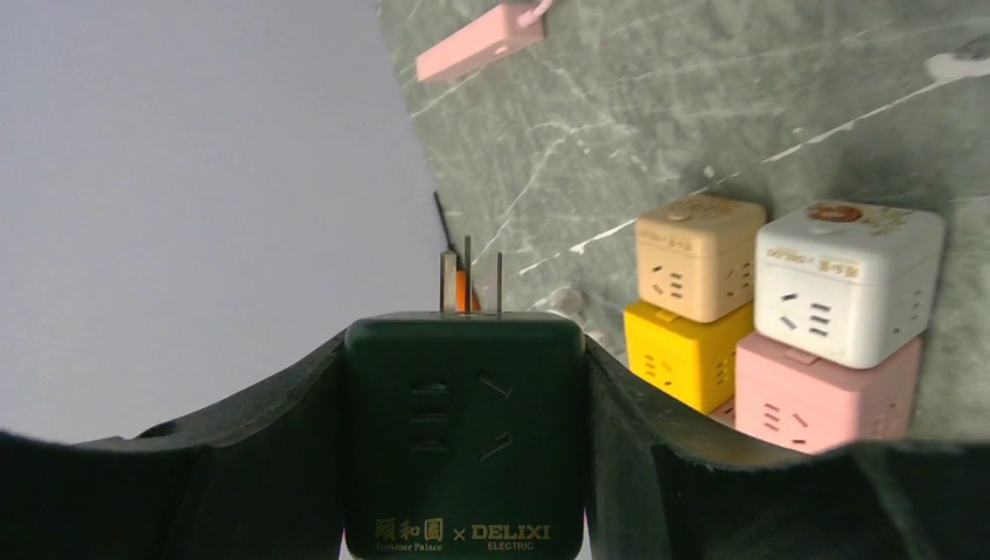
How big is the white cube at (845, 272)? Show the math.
Real size ~ 7.6 cm
Edges: (835, 362), (854, 203)
Size in pixels = sqrt((854 - 835)**2 + (362 - 203)**2) = 160 px
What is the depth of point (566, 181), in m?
0.457
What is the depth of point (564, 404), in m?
0.113
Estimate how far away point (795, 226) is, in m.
0.229
